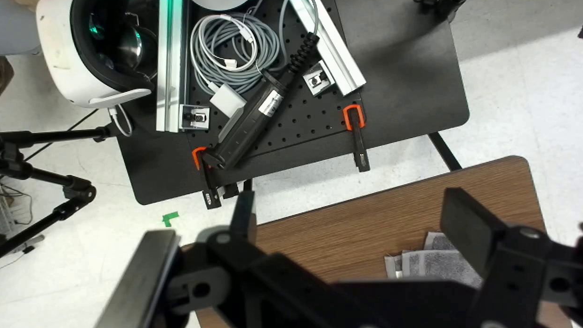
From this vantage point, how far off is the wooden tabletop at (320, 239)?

625 mm.

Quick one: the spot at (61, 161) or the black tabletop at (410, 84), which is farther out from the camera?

The spot at (61, 161).

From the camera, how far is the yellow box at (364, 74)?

I'd need a view that shows the yellow box, and this one doesn't.

